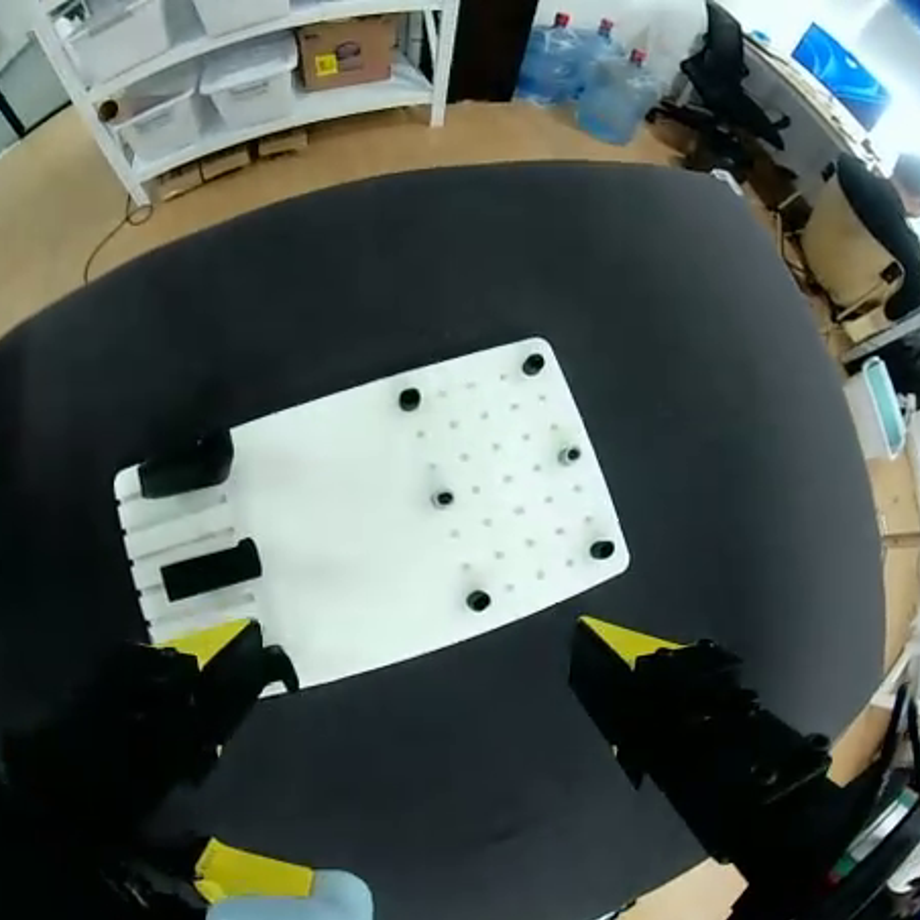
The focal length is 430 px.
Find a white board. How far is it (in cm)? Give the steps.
Location: (373, 568)
Edge pixels: (325, 399), (410, 656)
Size in the image = √((410 − 325)² + (656 − 399)²) = 271 px
Physical size ≈ 15.5 cm
Depth = focal length × physical size / size in the image = 430 × 15.5 / 271 = 24.6 cm
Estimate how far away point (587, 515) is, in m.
0.246
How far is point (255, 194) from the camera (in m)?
1.129
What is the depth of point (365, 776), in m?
0.215
